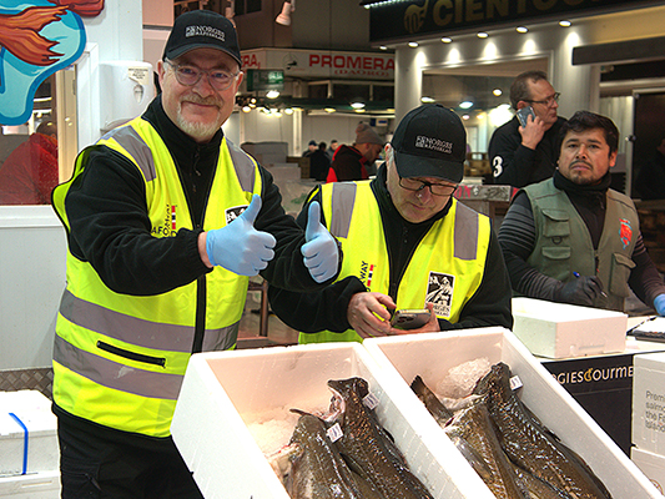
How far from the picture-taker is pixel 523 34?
9.86 meters

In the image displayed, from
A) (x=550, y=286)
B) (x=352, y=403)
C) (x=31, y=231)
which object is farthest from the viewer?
(x=31, y=231)

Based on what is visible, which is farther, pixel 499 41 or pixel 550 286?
pixel 499 41

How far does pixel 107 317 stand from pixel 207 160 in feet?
1.64

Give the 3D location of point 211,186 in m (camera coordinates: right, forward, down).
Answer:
(-0.33, 2.04, -0.17)

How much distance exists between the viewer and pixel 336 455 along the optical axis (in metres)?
1.36

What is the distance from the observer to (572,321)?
276 cm

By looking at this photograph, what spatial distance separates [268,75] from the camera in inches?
684

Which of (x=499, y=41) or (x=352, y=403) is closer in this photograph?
(x=352, y=403)

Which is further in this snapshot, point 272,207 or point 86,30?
point 86,30

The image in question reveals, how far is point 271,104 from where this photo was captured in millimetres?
19913

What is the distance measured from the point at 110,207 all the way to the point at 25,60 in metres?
2.99

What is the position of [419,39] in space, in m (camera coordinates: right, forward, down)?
(1.30, 11.43, -3.13)

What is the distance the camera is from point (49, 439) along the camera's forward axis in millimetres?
3434

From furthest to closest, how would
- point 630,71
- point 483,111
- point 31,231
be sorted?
1. point 483,111
2. point 630,71
3. point 31,231

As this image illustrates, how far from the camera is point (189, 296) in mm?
1924

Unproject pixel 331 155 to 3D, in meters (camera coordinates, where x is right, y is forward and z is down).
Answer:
(-0.03, 18.55, -2.29)

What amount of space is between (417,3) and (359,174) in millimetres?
4017

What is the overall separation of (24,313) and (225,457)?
354 cm

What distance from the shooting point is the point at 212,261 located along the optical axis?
1.58m

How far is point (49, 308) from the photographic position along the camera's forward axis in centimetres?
452

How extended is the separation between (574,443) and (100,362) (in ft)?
3.71

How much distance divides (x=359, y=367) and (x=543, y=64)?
914cm
